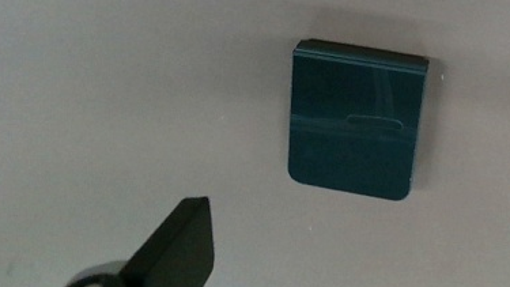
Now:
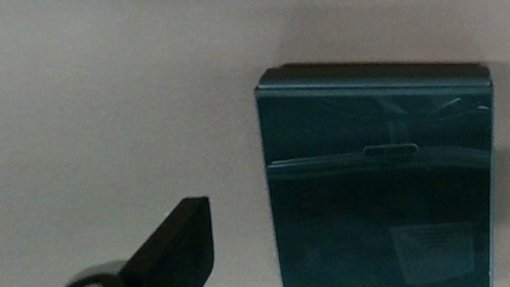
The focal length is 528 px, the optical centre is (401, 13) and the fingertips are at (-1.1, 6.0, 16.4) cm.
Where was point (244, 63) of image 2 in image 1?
[283, 34]
